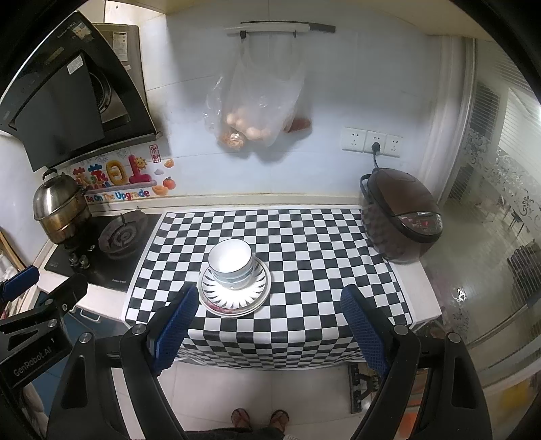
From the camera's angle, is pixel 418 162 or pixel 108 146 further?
pixel 418 162

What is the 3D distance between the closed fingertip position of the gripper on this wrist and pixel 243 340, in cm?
42.0

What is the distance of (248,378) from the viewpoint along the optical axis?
3.188ft

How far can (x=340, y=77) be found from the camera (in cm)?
51.3

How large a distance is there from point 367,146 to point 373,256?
41.2 cm

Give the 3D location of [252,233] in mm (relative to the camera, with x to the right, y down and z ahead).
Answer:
(-62, 13, 742)

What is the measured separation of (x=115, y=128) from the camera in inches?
20.59

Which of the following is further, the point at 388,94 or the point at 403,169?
the point at 403,169

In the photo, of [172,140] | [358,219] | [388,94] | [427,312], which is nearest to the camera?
[427,312]

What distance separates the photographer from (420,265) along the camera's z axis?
0.605 metres

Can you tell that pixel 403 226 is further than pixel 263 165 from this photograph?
No

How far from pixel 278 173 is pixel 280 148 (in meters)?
0.106

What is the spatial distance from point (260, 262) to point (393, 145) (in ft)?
2.220

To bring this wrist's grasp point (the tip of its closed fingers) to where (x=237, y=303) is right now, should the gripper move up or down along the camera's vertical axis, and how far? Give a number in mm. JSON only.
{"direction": "down", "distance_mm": 155}

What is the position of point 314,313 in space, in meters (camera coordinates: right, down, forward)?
(0.118, 0.222, 0.512)

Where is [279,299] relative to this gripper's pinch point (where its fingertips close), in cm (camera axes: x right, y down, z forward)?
(2.6, 15.3, 41.8)

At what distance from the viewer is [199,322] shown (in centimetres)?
49.2

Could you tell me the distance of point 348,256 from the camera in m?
0.653

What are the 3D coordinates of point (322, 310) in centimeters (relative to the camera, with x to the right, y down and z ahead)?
(14.2, 21.6, 51.8)

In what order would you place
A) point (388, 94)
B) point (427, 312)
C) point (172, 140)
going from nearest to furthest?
point (427, 312), point (388, 94), point (172, 140)

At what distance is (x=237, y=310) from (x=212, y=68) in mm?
721

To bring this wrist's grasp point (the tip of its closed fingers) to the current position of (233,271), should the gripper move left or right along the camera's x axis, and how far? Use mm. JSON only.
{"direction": "left", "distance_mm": 85}

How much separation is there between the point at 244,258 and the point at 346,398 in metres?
1.095

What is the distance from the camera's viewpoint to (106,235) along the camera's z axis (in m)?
0.671

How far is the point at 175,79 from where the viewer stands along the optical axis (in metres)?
0.510

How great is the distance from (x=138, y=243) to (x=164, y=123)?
462 mm

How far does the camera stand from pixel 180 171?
77.1 centimetres
